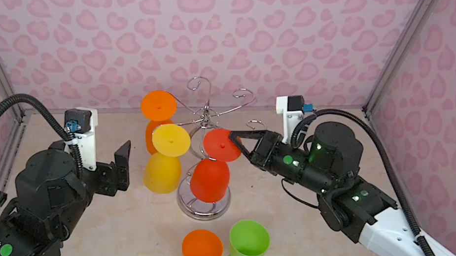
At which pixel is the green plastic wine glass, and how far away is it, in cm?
(249, 239), 82.4 cm
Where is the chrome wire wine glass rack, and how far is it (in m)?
(196, 122), 0.766 m
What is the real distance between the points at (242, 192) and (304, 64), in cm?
44.5
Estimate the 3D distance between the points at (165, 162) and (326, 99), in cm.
72.1
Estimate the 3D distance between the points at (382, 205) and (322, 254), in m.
0.429
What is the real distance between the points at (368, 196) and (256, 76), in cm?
68.1
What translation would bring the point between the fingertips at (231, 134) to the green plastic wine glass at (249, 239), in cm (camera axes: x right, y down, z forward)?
5.7, 23.2, 11.3
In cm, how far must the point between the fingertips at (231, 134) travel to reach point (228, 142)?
1.9
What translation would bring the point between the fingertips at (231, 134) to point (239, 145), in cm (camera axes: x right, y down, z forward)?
1.0, 2.2, -2.3
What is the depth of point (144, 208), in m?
0.999
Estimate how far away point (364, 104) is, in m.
1.253
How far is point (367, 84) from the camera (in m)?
1.197
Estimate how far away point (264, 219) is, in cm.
97.7
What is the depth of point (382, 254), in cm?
52.1
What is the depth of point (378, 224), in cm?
51.4
